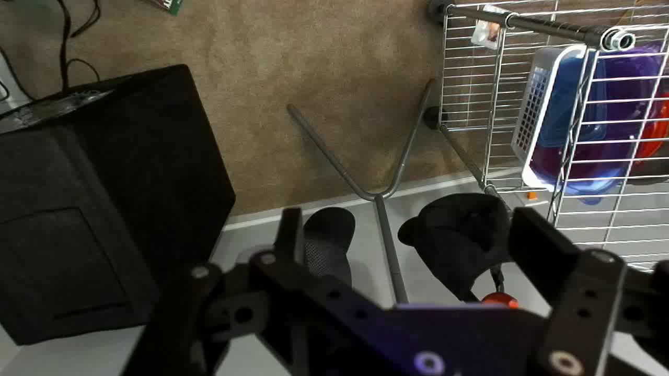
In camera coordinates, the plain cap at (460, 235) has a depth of 58.5cm.
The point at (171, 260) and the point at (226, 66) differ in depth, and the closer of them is the point at (171, 260).
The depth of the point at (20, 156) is 86.6cm.
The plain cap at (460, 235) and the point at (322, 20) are 109.4cm apart.
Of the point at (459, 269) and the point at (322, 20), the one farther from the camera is the point at (322, 20).
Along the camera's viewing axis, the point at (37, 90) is 150.3cm out.
